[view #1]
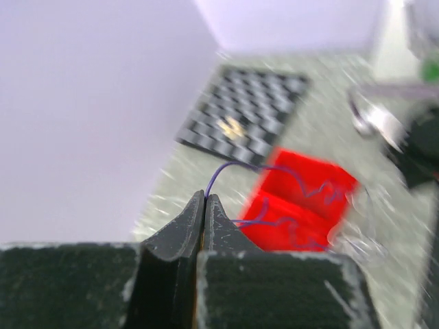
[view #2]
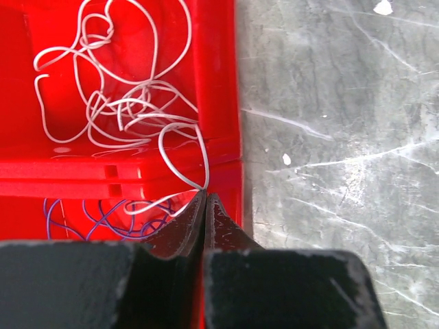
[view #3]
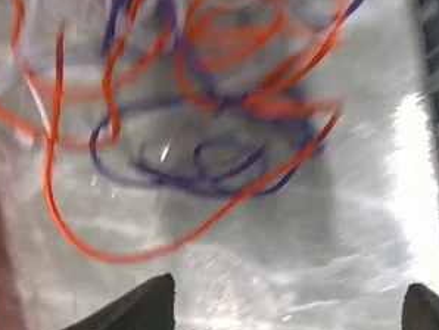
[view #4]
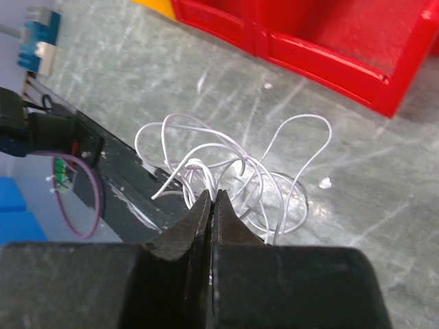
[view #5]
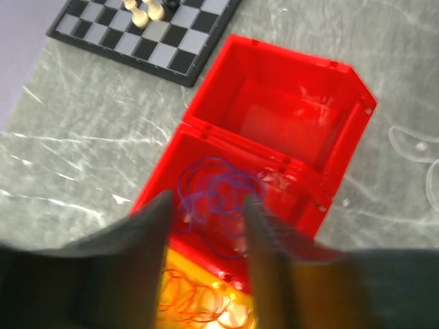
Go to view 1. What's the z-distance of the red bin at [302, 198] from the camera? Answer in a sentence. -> The red bin at [302, 198] appears at a camera distance of 0.626 m.
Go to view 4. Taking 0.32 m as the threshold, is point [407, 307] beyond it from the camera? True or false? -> False
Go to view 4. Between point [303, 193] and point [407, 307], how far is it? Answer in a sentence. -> Measured in 3D, the distance from point [407, 307] to point [303, 193] is 0.105 m.
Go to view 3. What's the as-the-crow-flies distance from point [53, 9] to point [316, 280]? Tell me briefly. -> Straight-line distance, point [53, 9] to point [316, 280]: 0.125 m.
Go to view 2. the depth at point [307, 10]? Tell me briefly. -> Looking through the camera, point [307, 10] is about 0.165 m away.
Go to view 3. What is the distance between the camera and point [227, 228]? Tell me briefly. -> The z-distance from the camera to point [227, 228] is 0.204 m.
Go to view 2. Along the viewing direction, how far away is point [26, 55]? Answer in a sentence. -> From the look of it, point [26, 55] is 0.206 m from the camera.
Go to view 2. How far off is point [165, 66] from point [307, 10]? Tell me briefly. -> The straight-line distance between point [307, 10] and point [165, 66] is 0.100 m.
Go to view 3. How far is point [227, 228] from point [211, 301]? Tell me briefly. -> Between point [227, 228] and point [211, 301], the distance is 0.028 m.
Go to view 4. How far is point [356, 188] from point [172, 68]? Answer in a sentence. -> The actual distance between point [356, 188] and point [172, 68] is close to 0.256 m.
